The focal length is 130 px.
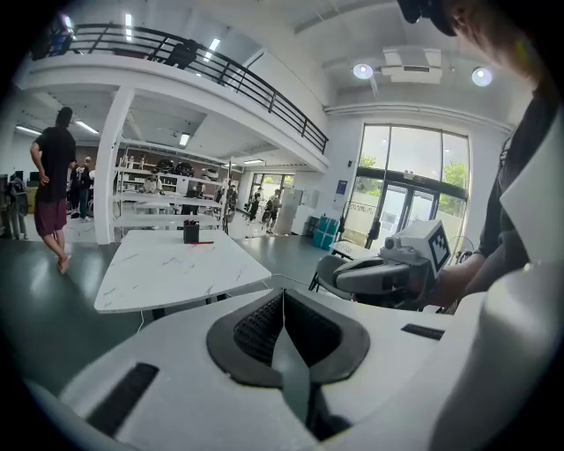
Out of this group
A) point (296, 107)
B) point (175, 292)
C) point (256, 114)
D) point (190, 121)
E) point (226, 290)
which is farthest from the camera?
point (296, 107)

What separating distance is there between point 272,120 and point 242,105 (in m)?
0.750

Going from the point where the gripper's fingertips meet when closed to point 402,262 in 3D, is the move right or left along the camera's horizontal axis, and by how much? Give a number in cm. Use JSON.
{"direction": "right", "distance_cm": 17.9}

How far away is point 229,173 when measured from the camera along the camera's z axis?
2376mm

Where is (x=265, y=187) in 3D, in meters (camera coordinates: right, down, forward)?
(-0.715, -1.647, 5.810)

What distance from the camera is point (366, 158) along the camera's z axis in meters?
3.720

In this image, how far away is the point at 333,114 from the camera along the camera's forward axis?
3.914 metres

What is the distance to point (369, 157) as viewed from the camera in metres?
3.644

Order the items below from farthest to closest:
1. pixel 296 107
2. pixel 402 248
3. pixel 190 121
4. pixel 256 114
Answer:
pixel 296 107, pixel 190 121, pixel 256 114, pixel 402 248

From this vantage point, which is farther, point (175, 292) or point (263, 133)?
point (263, 133)

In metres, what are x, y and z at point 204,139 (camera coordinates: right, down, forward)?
(-2.434, -2.681, 3.471)

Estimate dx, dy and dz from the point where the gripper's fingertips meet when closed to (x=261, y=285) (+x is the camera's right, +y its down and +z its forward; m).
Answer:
(-0.267, 0.736, 1.484)

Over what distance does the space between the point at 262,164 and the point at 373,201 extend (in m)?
4.427

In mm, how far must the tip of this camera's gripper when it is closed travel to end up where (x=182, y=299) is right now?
439

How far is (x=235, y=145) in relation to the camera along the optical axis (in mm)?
4022

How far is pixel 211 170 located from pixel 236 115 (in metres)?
1.144

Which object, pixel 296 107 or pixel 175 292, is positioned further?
pixel 296 107

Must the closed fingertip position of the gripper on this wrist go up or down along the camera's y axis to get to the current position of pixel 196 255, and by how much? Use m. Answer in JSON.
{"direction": "down", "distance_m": 0.113}

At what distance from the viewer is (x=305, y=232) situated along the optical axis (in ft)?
15.376

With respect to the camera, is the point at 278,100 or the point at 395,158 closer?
the point at 278,100

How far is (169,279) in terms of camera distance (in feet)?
1.293

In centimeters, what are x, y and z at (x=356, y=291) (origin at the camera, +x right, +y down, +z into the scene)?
(10.1, 9.1, 15.5)

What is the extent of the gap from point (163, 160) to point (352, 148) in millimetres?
5040

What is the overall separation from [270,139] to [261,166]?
11.316 feet

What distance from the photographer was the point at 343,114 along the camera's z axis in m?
3.830

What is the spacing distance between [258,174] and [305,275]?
17.000 ft

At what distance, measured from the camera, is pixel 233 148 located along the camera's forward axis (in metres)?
4.280
